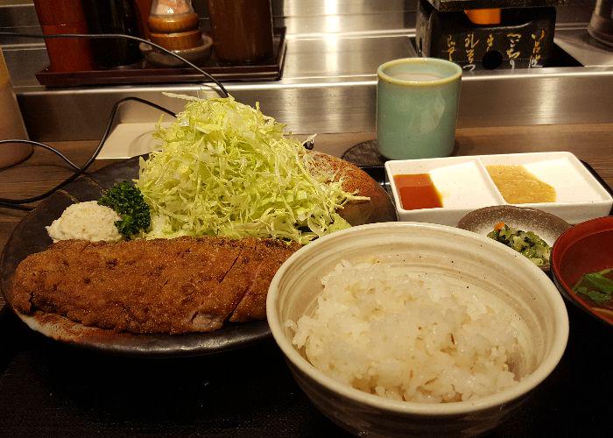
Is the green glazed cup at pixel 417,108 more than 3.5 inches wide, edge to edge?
nope
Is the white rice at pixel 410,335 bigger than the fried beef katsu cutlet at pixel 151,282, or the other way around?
fried beef katsu cutlet
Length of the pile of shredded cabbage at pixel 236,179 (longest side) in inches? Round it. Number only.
6
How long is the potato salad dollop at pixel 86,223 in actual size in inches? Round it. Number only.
2
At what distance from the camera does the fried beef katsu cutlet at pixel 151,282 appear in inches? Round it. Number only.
16
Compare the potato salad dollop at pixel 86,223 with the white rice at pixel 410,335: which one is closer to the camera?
white rice
